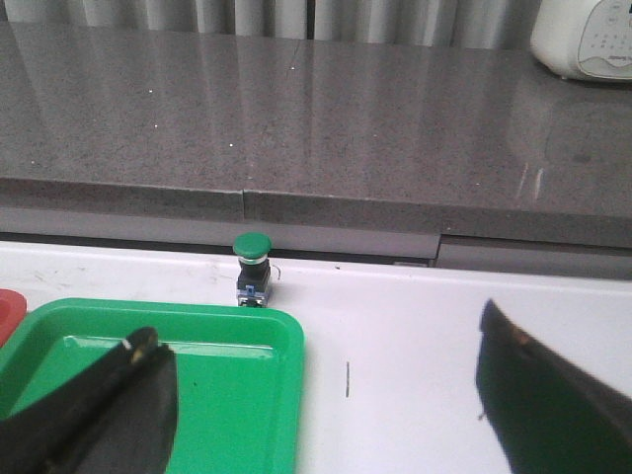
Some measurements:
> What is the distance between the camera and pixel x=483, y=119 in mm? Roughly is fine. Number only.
719
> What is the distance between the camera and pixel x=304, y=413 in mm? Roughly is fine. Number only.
417
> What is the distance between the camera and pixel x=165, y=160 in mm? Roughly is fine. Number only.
583
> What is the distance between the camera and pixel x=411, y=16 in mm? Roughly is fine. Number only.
1052
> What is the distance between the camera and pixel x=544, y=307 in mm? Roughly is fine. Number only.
529
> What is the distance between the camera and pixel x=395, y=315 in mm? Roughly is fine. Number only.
513
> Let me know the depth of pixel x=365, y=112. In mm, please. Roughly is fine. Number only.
728
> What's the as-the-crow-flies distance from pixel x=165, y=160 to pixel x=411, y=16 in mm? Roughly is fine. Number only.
713
